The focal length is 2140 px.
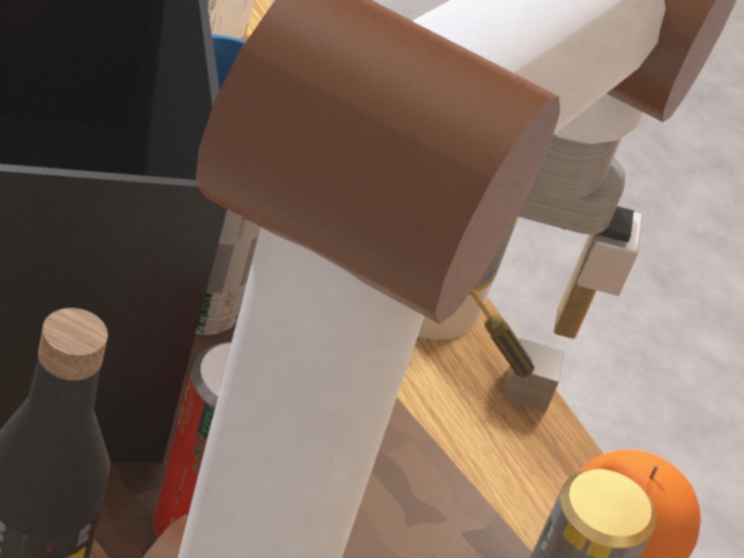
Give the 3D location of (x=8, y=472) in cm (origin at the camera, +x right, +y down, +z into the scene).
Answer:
(-17.5, 9.4, 103.3)

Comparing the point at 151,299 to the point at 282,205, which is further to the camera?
the point at 151,299

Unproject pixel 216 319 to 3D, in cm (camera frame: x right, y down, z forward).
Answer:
(-9.6, 2.5, 132.2)

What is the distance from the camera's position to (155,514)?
3.966 feet

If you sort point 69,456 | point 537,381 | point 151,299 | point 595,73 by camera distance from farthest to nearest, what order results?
point 537,381 > point 151,299 > point 69,456 > point 595,73

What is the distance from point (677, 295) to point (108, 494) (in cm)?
137.1

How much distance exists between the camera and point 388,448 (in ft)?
4.278

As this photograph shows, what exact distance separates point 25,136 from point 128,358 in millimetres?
292

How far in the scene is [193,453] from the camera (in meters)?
1.147

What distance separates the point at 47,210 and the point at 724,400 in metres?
1.417

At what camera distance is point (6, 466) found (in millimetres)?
1034

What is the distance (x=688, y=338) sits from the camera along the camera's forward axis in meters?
2.449

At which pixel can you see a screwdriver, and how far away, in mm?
[506,341], 1228 mm

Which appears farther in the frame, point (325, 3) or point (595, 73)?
point (595, 73)

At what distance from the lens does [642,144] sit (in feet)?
8.817

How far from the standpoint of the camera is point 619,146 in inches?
105.28

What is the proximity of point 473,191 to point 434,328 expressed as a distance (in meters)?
0.665

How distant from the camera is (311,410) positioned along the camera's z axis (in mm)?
816
